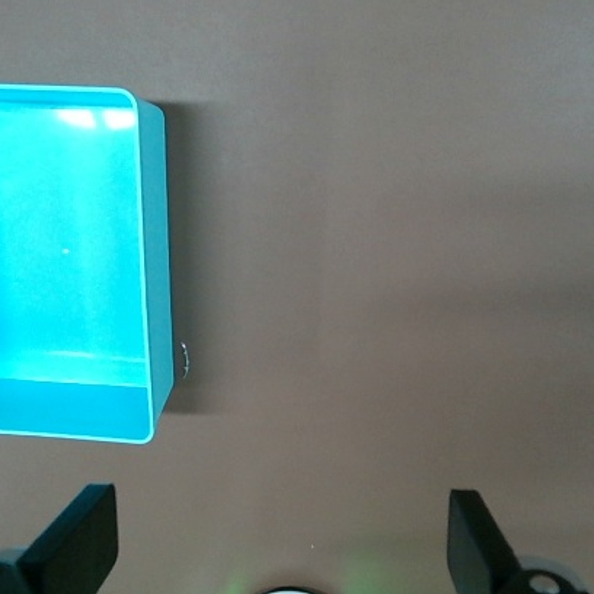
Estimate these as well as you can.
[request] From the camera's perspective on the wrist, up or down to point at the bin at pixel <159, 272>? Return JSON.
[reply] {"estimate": "up"}
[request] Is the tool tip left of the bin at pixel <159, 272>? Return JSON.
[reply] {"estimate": false}
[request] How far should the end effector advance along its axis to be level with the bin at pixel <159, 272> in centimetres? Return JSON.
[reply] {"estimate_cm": 40.6}
